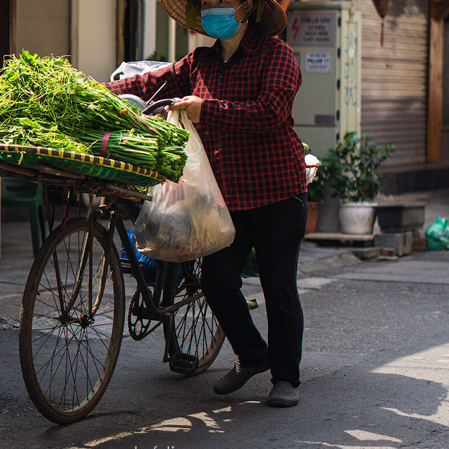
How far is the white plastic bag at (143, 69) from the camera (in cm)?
491.8
